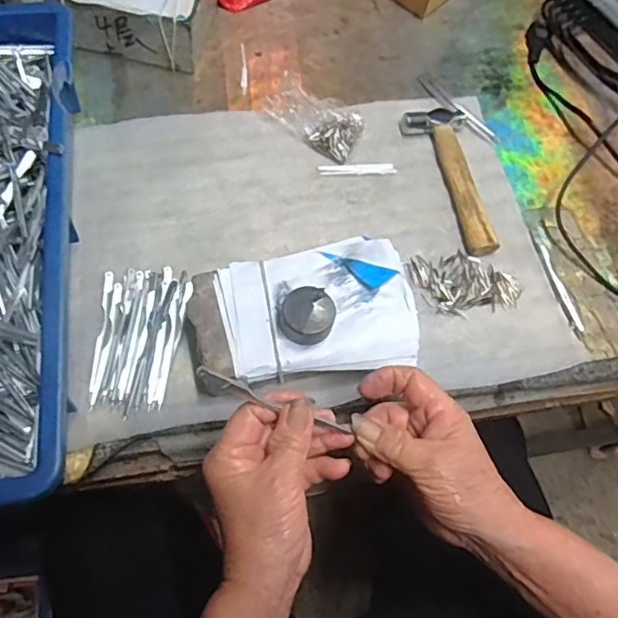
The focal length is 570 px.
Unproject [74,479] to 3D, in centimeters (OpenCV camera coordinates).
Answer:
(-16.8, 12.2, 39.6)

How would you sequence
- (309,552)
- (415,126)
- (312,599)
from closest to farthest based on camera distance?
(309,552) → (415,126) → (312,599)

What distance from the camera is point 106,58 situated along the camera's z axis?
562 mm

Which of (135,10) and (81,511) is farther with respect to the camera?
(81,511)

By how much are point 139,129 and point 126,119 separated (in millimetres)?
21

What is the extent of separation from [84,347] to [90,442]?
7.5 centimetres

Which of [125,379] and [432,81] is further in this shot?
[432,81]

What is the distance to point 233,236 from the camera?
493mm

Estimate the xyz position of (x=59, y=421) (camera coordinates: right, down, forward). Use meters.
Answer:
(-0.155, 0.070, 0.343)

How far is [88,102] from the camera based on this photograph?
1.750 ft

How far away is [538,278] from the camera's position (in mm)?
506

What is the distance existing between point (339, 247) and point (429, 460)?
0.600 ft

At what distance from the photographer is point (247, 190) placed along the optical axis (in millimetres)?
513

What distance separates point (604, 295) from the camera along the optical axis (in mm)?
509

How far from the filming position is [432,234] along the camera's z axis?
515 mm

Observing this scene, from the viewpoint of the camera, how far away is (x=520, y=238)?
0.523 m

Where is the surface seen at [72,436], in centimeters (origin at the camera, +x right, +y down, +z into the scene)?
(-17.2, 9.3, 40.2)

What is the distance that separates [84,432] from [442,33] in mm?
541

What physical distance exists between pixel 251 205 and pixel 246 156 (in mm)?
54

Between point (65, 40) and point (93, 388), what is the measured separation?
0.977 feet

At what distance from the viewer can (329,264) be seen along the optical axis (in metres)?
0.444

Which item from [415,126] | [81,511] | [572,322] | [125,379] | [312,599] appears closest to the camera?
[125,379]

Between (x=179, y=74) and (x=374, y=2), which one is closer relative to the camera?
(x=179, y=74)
